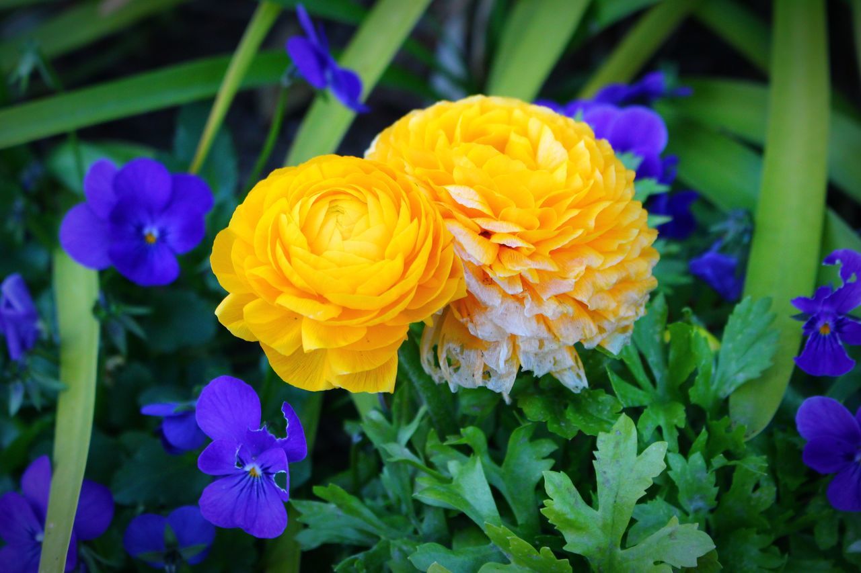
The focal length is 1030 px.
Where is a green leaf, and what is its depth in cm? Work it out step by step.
Position in the image: (619, 509)
Opposite edges: (552, 471), (669, 569)
Size in pixels = √((669 - 552)² + (569 - 471)²) = 153 px
Actual size ≈ 4.5 cm
Distance from the camera = focal length · actual size / size in pixels = 1030 · 4.5 / 153 = 30.3 cm
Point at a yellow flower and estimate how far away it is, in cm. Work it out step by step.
Position in the image: (526, 238)
Opposite edges: (477, 95), (580, 387)
Size in pixels = √((580 - 477)² + (387 - 95)²) = 310 px
Actual size ≈ 8.6 cm
Distance from the camera = focal length · actual size / size in pixels = 1030 · 8.6 / 310 = 28.6 cm
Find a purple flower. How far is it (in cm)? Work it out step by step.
Position in the image: (245, 459)
Opposite edges: (228, 376), (259, 536)
Size in pixels = √((259 - 228)² + (536 - 376)²) = 163 px
Actual size ≈ 4.9 cm
Distance from the camera = focal length · actual size / size in pixels = 1030 · 4.9 / 163 = 31.0 cm
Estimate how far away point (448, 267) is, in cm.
26.8
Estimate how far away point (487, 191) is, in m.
0.28
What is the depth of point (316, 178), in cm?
27.5
